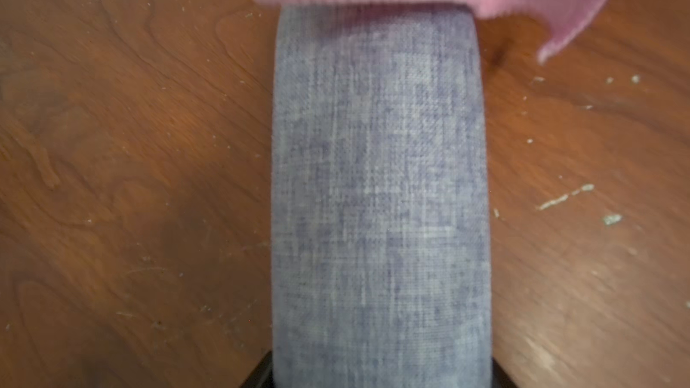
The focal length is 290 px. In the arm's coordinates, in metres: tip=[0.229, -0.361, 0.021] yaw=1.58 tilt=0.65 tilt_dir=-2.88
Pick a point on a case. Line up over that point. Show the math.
Case: at (380, 217)
Going straight down, the gripper lands at: (384, 344)
Offset right in the image ≈ 0.006 m
Offset up in the image ≈ 0.040 m
Image right, in the arm's axes = (cos(yaw), sin(yaw)) = (cos(1.58), sin(1.58)) = (-0.009, 1.000)
Image up, in the arm's axes = (-sin(yaw), cos(yaw)) = (-1.000, -0.009)
Move = offset right · image right + offset up · image up = 0.006 · (-0.009, 1.000) + 0.040 · (-1.000, -0.009) = (-0.040, 0.006) m
Goal = tip + move = (0.229, -0.361) + (-0.040, 0.006) = (0.189, -0.355) m
Distance to move = √((-0.040)² + 0.006²) = 0.040 m
Lined up before the move (within 0.02 m)? 0.040 ≥ 0.02, so no
